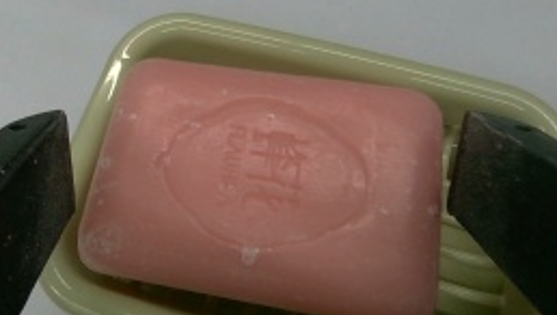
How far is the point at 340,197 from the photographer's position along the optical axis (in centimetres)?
10.3

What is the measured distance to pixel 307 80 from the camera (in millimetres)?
112

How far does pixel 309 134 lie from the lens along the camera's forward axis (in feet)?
0.348

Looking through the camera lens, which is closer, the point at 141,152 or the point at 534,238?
the point at 534,238

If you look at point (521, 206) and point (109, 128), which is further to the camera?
point (109, 128)

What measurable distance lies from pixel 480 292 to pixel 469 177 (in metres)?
0.042

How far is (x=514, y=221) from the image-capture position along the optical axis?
8.6 cm

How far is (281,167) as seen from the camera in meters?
0.104

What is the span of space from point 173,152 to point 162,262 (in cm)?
2.4

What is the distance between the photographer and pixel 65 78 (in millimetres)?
157

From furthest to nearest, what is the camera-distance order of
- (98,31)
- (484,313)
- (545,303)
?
(98,31) > (484,313) > (545,303)

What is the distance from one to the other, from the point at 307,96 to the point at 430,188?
33 millimetres

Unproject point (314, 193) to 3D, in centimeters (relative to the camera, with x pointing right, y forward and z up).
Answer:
(0.7, 10.3, -0.7)

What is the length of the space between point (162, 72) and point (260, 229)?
44mm

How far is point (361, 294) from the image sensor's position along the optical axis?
0.332 ft

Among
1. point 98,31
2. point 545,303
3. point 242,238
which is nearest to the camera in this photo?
point 545,303

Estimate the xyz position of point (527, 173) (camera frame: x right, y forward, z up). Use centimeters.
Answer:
(4.0, 8.2, -0.2)

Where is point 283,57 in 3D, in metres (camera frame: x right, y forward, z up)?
(0.001, 0.128, 0.028)

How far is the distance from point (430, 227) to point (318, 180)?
25 mm

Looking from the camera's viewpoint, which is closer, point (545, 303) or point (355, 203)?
point (545, 303)

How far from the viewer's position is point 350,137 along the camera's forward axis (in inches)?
4.19

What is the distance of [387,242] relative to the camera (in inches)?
4.00
